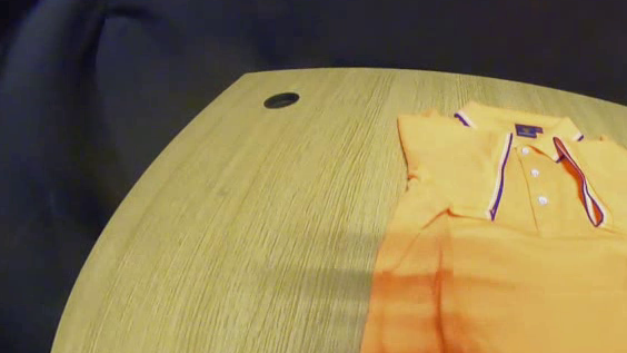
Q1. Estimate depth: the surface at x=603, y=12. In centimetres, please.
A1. Approximately 39.7 cm.

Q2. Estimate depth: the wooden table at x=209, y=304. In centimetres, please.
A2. Approximately 29.6 cm.

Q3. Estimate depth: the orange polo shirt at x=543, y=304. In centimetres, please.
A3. Approximately 21.6 cm.

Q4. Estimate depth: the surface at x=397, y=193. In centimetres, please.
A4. Approximately 36.3 cm.

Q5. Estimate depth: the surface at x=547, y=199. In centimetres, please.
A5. Approximately 31.3 cm.

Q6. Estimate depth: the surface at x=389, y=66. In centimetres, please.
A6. Approximately 65.1 cm.

